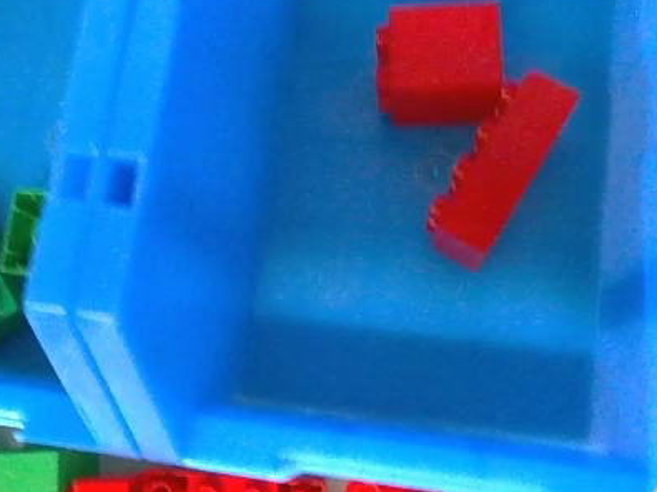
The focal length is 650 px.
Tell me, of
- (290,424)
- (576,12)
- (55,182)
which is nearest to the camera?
(55,182)

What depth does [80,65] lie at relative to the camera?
0.498 ft

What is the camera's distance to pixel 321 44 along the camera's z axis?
0.266m

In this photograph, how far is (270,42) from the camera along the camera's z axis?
9.32 inches

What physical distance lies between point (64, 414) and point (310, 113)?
0.471 feet

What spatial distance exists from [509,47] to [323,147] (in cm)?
8.3

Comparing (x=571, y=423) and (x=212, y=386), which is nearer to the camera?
(x=212, y=386)

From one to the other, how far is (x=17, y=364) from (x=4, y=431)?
26mm

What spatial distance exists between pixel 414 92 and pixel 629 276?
0.310 feet

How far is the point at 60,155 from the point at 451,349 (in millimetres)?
150

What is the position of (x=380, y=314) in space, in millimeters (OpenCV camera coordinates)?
(19, 26, 241)

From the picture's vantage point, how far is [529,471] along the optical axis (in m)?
0.174

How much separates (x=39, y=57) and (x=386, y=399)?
0.205 meters

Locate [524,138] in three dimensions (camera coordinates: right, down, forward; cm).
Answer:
(6.5, -3.5, 21.7)

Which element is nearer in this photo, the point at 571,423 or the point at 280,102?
the point at 571,423

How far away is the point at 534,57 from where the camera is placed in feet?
0.840

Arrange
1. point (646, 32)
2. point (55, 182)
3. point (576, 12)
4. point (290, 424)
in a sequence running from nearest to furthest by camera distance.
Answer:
point (55, 182), point (290, 424), point (646, 32), point (576, 12)

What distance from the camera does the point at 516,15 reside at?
0.854 feet

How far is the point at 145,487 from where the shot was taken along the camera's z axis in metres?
0.221

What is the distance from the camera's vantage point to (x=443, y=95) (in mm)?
230

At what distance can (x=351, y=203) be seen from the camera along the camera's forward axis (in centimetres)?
25.1

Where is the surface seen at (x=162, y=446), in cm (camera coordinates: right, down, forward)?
(-4.6, 5.6, 17.8)
